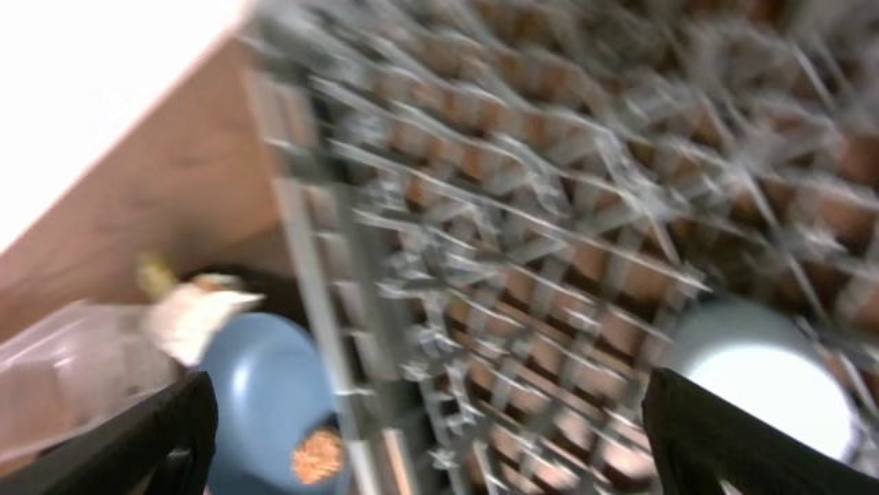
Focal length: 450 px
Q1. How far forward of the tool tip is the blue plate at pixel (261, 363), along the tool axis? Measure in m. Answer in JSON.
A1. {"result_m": 0.290}

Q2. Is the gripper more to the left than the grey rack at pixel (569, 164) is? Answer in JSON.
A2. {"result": true}

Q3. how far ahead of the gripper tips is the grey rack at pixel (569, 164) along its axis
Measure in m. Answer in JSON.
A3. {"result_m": 0.237}

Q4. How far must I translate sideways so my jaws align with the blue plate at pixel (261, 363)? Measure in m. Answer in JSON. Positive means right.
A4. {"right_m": -0.180}

